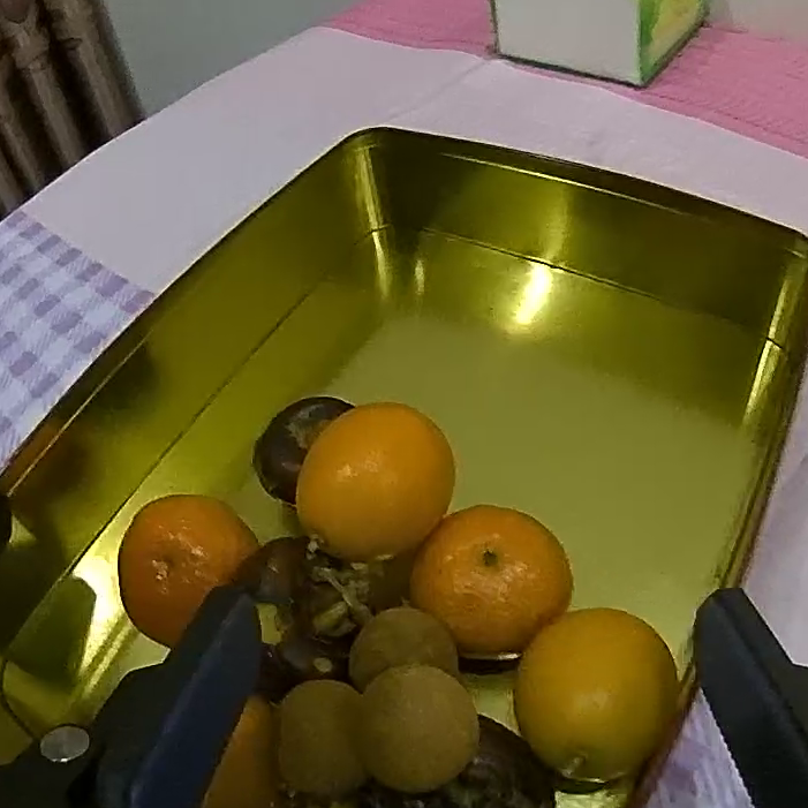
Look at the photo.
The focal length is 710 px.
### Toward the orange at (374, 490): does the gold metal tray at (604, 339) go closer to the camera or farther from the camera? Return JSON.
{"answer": "closer"}

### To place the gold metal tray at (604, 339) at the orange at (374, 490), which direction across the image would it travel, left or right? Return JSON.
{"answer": "left"}

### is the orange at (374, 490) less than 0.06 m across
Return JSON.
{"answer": true}

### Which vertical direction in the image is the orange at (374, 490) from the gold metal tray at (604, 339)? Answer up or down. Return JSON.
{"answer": "down"}

